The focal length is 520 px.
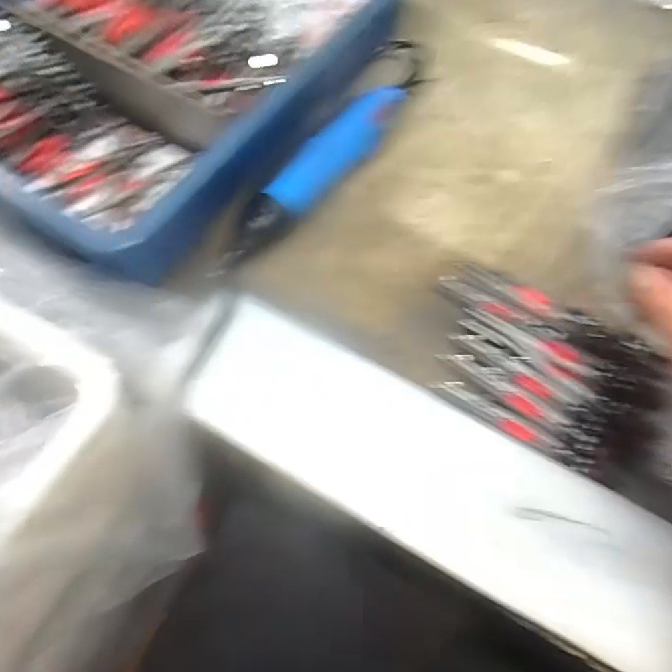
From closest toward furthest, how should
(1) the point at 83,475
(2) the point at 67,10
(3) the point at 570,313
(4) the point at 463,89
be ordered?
(1) the point at 83,475, (3) the point at 570,313, (2) the point at 67,10, (4) the point at 463,89

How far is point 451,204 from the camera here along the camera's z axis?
44.4 cm

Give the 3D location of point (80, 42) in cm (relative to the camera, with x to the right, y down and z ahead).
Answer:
(-20.0, -22.9, 40.3)

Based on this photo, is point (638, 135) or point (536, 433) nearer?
point (536, 433)

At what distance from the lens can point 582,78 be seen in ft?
1.70

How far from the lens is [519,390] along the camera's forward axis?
1.150 feet

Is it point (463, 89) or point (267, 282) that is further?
point (463, 89)

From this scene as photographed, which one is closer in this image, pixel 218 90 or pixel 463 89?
pixel 218 90

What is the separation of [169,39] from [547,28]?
39.9 centimetres

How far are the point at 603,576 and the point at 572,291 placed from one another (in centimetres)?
20.6

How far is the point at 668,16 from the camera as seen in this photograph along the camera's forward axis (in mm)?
571

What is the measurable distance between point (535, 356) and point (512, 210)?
154mm

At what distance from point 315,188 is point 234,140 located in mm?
80

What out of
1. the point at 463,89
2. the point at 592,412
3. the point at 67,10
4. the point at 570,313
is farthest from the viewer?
the point at 463,89

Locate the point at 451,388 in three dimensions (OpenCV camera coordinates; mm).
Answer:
(82, 37, 364)

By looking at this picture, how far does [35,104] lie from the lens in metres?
0.41

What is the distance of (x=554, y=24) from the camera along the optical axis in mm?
559

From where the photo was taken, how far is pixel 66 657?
0.31 m

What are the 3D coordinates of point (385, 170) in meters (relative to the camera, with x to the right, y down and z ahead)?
(0.043, -0.142, 0.444)

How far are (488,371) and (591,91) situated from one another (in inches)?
13.25

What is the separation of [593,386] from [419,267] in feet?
0.50

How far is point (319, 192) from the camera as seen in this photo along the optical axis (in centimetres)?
41.7

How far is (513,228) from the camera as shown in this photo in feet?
1.44
